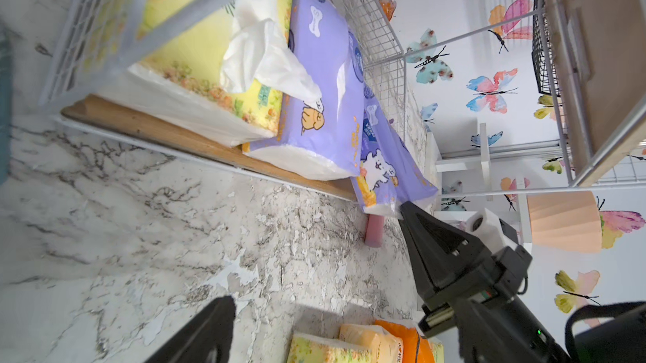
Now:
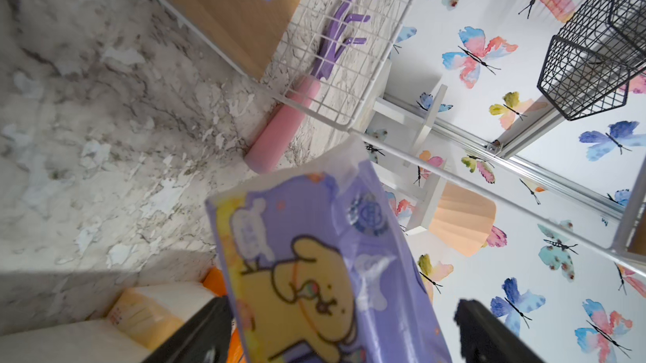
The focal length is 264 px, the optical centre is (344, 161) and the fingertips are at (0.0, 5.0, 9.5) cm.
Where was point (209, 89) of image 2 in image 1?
[340, 214]
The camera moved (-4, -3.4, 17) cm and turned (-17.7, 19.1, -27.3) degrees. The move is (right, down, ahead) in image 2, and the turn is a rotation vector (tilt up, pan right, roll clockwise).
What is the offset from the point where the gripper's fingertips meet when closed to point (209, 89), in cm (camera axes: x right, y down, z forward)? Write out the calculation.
Same point in image 1: (340, 214)
Lens distortion: small, but non-square pixels can throw off triangulation
Estimated depth ≈ 15.5 cm
Right of the camera ≈ -8.0 cm
Down from the camera ≈ -4.0 cm
From the fingertips = (right, down, depth) - fingertips = (-8.0, -4.0, 15.5) - (0.0, 5.0, 9.5) = (-8.0, -9.0, 6.0) cm
Between the fingers? no
